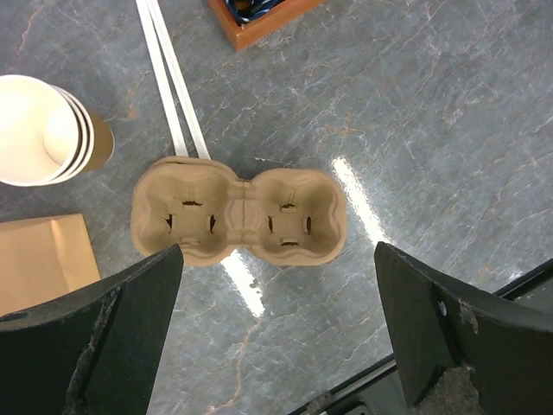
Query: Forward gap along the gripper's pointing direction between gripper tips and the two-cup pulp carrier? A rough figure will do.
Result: 130 mm from the fingertips.
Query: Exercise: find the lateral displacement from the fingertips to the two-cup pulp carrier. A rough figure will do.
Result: Best guess: 40 mm to the left.
